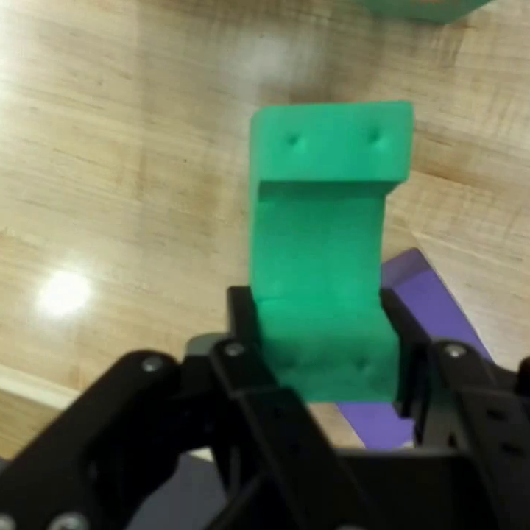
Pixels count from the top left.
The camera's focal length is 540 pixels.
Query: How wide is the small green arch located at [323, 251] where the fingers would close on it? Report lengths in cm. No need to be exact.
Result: 4 cm
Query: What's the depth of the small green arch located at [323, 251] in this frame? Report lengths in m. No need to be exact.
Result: 0.15 m
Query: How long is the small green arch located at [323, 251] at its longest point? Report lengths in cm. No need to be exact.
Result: 8 cm
